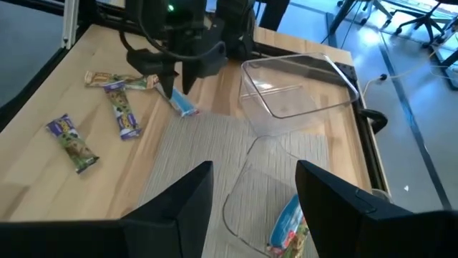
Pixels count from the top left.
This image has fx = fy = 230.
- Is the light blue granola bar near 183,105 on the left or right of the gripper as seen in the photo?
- That's left.
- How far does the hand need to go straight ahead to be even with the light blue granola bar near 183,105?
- 38.7 centimeters more.
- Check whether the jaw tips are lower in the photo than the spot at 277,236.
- No.
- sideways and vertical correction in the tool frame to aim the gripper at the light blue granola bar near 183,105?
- It's 11.9 centimeters left and 7.1 centimeters down.
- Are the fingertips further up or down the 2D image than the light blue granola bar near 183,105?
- The fingertips are further down in the 2D image.
